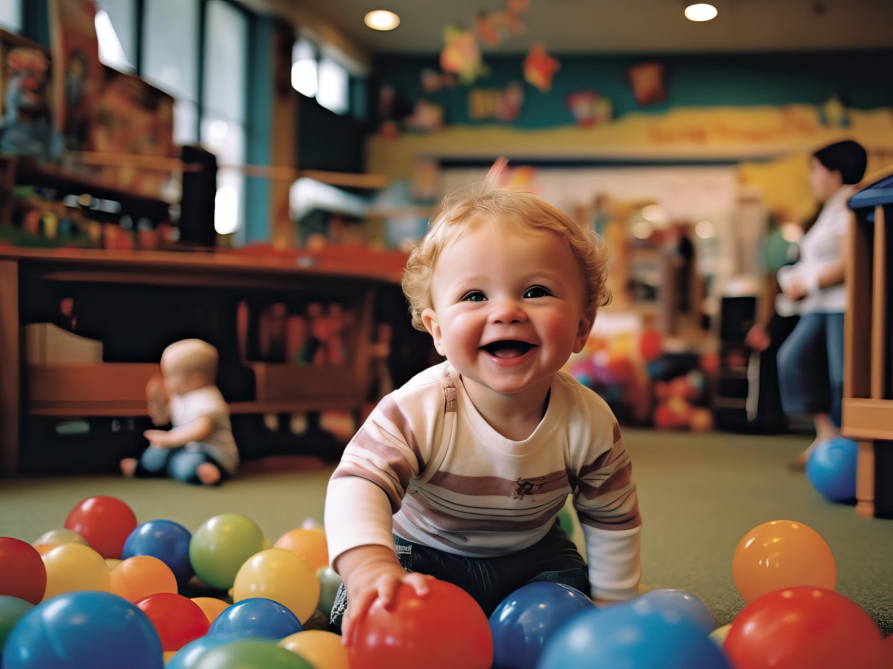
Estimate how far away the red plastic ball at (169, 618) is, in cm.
95.0
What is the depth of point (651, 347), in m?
5.027
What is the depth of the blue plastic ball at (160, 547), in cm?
129.8
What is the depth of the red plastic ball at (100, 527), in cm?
143.1
